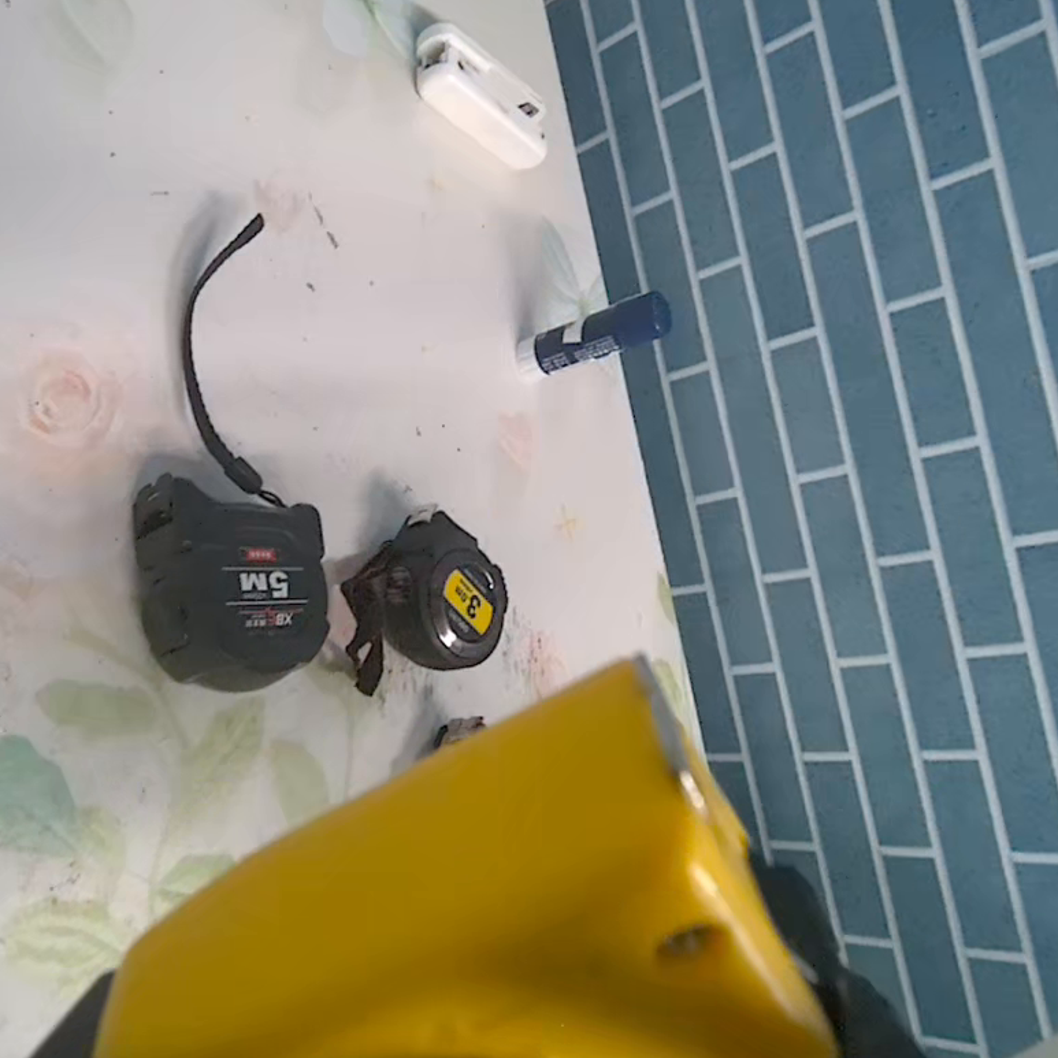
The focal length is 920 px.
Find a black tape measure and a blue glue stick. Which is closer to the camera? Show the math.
Black tape measure: at (430, 589), depth ~ 41.5 cm
Blue glue stick: at (565, 349), depth ~ 55.6 cm
Compare the depths: 41.5 < 55.6
Closer: black tape measure
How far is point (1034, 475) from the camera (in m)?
0.569
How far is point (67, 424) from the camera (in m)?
0.336
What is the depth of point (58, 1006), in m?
0.299
